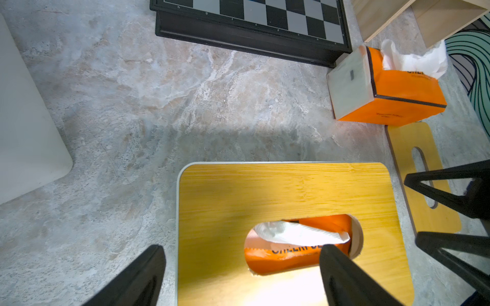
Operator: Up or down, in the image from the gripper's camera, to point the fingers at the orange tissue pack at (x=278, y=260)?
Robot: down
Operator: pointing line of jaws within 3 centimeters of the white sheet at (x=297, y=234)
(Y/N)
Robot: N
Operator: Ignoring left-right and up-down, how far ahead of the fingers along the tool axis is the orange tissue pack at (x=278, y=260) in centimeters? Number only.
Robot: 3.0
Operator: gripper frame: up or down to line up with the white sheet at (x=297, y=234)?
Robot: down
